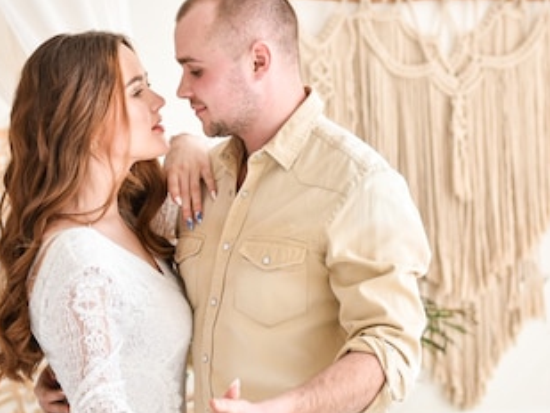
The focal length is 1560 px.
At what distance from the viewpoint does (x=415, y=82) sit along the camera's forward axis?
5611mm

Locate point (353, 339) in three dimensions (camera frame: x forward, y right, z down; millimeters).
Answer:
(2378, 119, 201)

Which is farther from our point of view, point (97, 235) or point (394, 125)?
point (394, 125)

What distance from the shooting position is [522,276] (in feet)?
18.6

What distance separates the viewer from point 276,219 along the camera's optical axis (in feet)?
8.26

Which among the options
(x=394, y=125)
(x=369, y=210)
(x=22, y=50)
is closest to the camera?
(x=369, y=210)

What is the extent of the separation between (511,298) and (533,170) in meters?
0.47

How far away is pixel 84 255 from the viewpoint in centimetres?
240

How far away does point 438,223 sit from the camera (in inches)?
219

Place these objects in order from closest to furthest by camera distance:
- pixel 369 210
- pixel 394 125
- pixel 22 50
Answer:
pixel 369 210 → pixel 22 50 → pixel 394 125

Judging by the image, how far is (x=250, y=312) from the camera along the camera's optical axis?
248 centimetres

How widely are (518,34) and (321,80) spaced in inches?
30.2

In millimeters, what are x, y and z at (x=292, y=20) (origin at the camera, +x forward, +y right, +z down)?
(2676, 30, -318)

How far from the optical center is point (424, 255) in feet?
8.20

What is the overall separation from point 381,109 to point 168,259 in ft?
9.59

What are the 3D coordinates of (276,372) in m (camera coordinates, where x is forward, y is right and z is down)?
(2.48, 0.00, 0.26)

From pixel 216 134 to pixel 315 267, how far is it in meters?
0.33

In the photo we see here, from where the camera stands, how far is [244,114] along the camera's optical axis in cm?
260

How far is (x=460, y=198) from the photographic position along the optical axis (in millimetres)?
5593

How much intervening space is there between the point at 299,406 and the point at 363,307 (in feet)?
0.70

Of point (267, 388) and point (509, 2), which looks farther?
point (509, 2)

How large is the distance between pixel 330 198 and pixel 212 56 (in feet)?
1.05

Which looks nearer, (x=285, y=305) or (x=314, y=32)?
(x=285, y=305)
